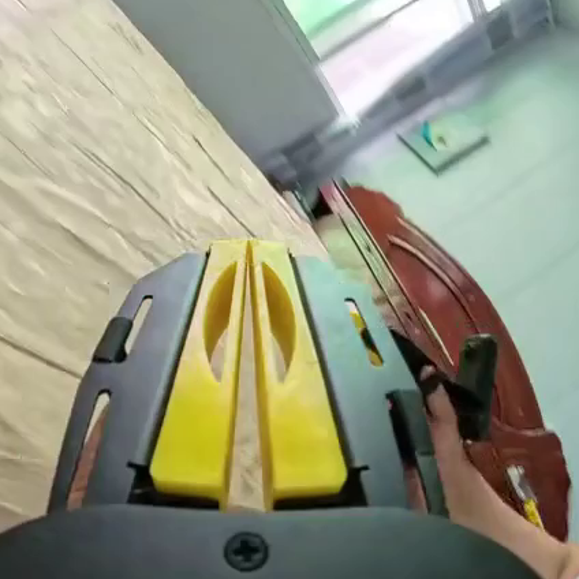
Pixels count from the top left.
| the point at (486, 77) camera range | 109.3 in |
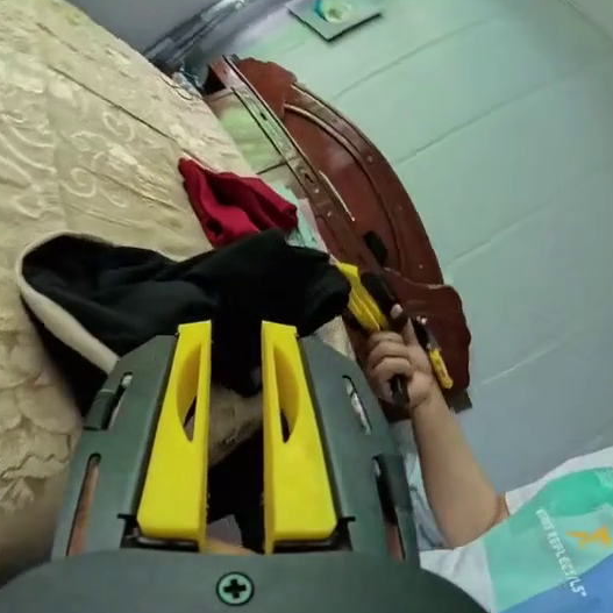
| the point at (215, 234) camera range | 32.0 in |
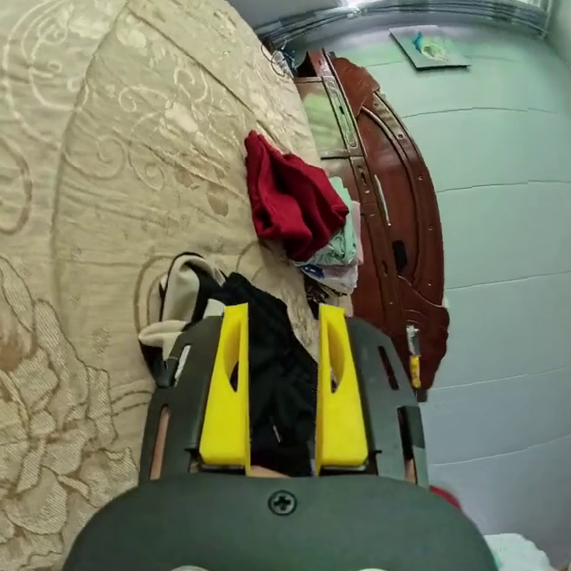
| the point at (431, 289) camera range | 48.8 in |
